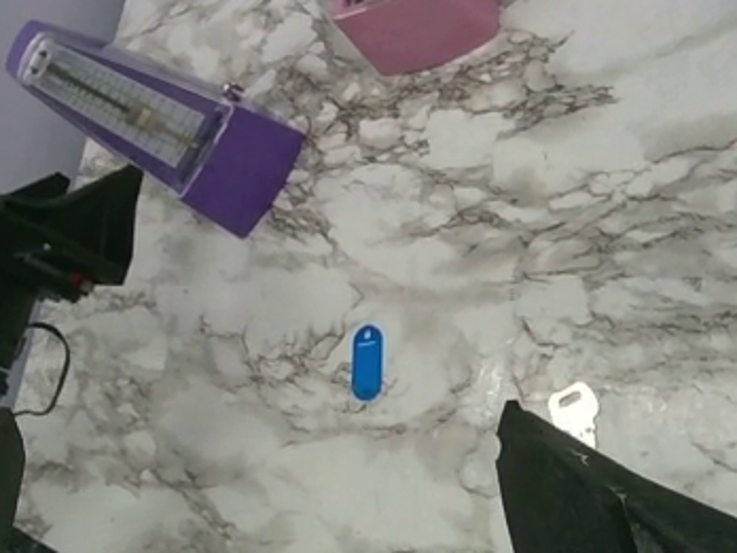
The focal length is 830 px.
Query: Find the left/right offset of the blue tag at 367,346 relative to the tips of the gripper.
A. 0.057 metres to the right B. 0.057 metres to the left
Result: A
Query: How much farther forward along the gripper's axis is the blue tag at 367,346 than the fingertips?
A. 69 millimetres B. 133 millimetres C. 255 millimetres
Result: C
